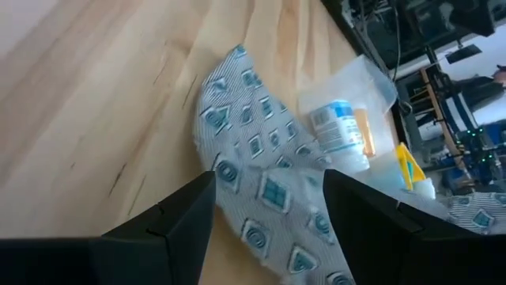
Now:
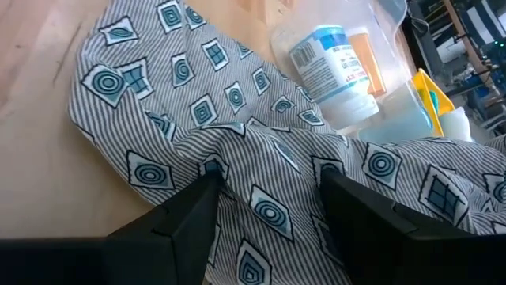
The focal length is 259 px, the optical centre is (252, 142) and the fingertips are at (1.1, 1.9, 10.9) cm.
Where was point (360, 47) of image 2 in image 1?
[360, 118]
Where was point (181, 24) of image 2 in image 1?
[251, 85]
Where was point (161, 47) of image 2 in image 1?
[239, 98]
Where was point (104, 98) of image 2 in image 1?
[211, 127]
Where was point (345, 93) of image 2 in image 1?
[347, 150]
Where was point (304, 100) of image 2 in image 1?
[319, 150]
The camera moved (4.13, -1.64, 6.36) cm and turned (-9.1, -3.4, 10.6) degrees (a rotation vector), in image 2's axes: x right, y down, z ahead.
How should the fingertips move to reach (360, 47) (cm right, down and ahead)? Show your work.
Match in image 1: (360, 118)
Lens distortion: small
With the camera's turn undone = (360, 118) rotated by (9.1, 3.4, -10.6) degrees = (372, 52)
Disparity in x = 372 - 360 = 12 px
Pixels from centre = 372 - 252 = 120 px
Depth = (focal length * move right - pixels from centre * move ahead) / disparity = (259 * 4.13 - 120 * 6.36) / 12 = (1069.67 - 763.2) / 12 = 306.47 / 12 = 25.5 cm
Right of the camera ≈ 10.9 cm
Down from the camera ≈ -9.5 cm
Offset = (right, down, depth) - fingertips = (10.9, -9.5, 25.5) - (1.1, 1.9, 10.9) = (9.8, -11.4, 14.6) cm
Between the fingers? no
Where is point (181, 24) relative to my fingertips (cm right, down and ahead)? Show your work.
Match in image 1: (251, 85)
Lens distortion: small
With the camera's turn undone = (251, 85) rotated by (9.1, 3.4, -10.6) degrees = (252, 40)
Disparity in x = 252 - 181 = 71 px
Pixels from centre = 252 - 252 = 0 px
Depth = (focal length * move right - pixels from centre * move ahead) / disparity = (259 * 4.13 - 0 * 6.36) / 71 = (1069.67 - 0) / 71 = 1069.67 / 71 = 15.1 cm
Right of the camera = (x - centre x) * depth / focal length = (181 - 252) * 15.1 / 259 = -4.1 cm
Down from the camera = (y - centre y) * depth / focal length = (24 - 142) * 15.1 / 259 = -6.9 cm
Offset = (right, down, depth) - fingertips = (-4.1, -6.9, 15.1) - (1.1, 1.9, 10.9) = (-5.2, -8.8, 4.2) cm
Between the fingers? no
